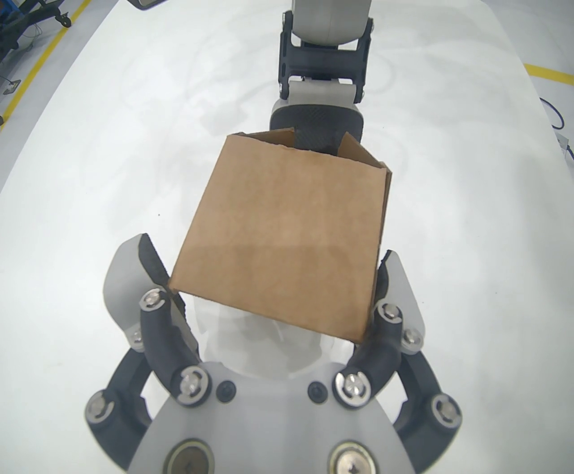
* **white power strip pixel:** No white power strip in this image.
* **pixel of the carton:** 288,233
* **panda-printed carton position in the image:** No panda-printed carton in view.
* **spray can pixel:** No spray can in view.
